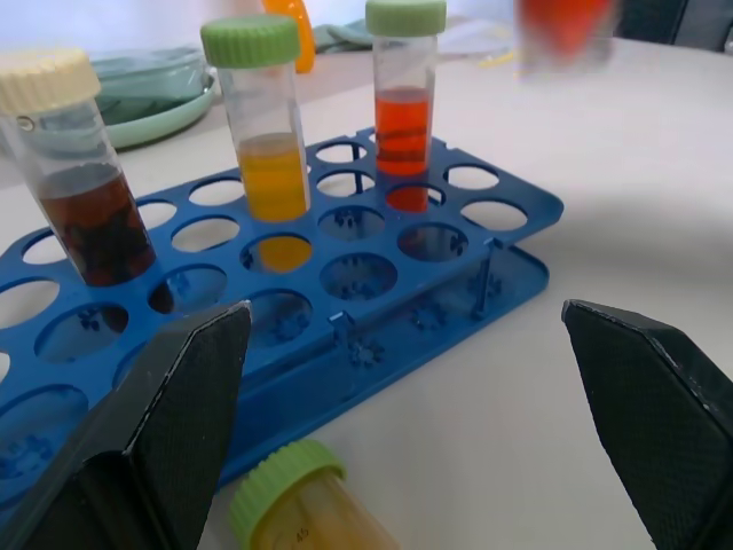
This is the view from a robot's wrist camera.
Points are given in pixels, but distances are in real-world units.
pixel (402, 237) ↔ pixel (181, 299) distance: 9.2 cm.
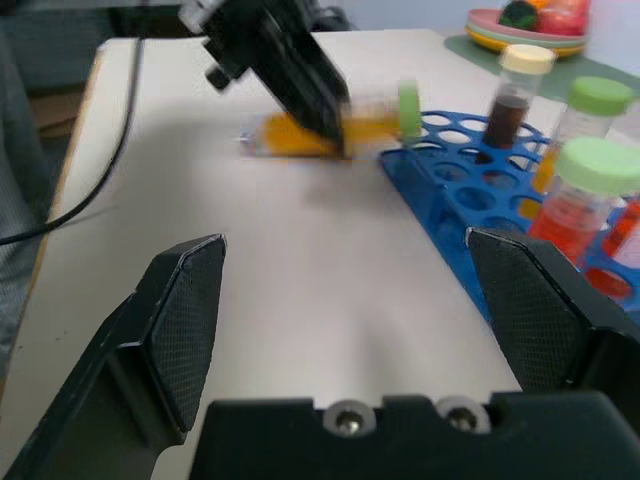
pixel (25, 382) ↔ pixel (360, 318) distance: 17.7 cm.
